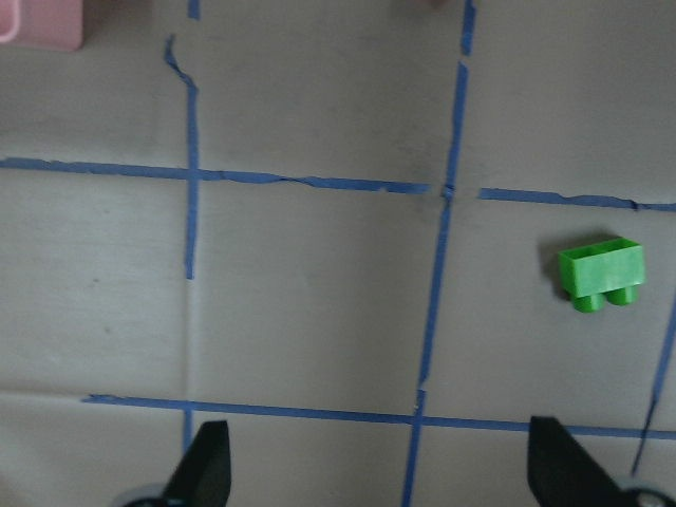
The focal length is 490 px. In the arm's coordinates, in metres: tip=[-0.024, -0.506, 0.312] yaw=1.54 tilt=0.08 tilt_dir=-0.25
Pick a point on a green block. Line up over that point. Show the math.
Green block: pixel (608, 268)
Spot straight below the gripper: (358, 258)
Gap right in the image ≈ 0.224 m
Gap up in the image ≈ -0.007 m
Image right, in the arm's axes = (cos(yaw), sin(yaw)) = (cos(1.54), sin(1.54)) = (0.031, 1.000)
Image up, in the arm's axes = (-sin(yaw), cos(yaw)) = (-1.000, 0.031)
Move = gap right * image right + gap up * image up = 0.224 * (0.031, 1.000) + (-0.007) * (-1.000, 0.031) = (0.014, 0.224) m
New position = tip + move = (-0.024, -0.506) + (0.014, 0.224) = (-0.010, -0.282) m
Length of the move = sqrt(0.014^2 + 0.224^2) = 0.224 m
Lined up to begin with (within 0.02 m)? 0.224 >= 0.02, so no
